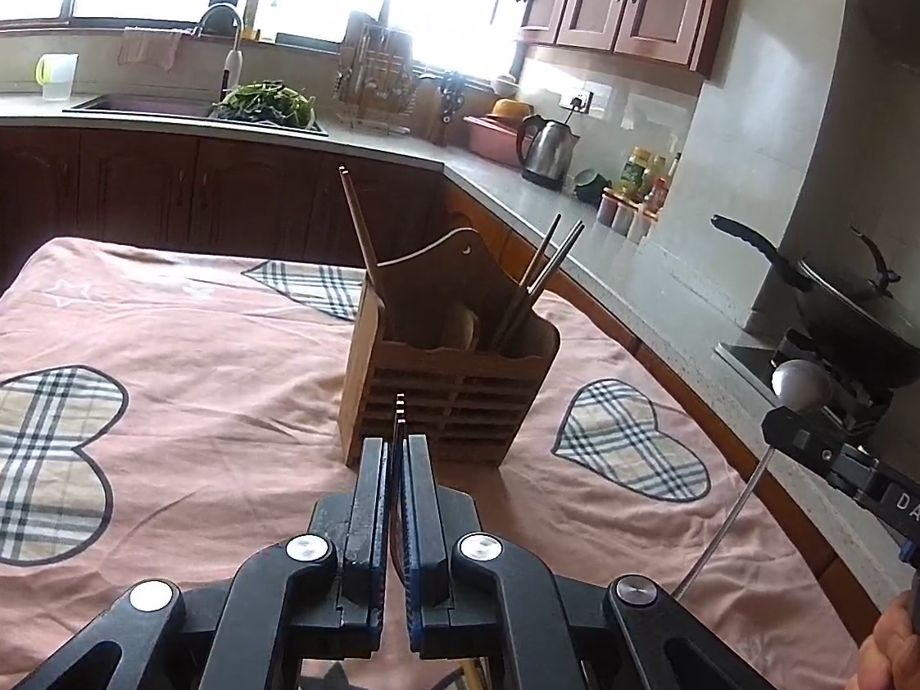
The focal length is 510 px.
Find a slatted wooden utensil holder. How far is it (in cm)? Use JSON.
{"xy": [446, 296], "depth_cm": 39.4}
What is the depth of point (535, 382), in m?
0.383
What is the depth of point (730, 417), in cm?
52.1
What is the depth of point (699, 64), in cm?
84.4
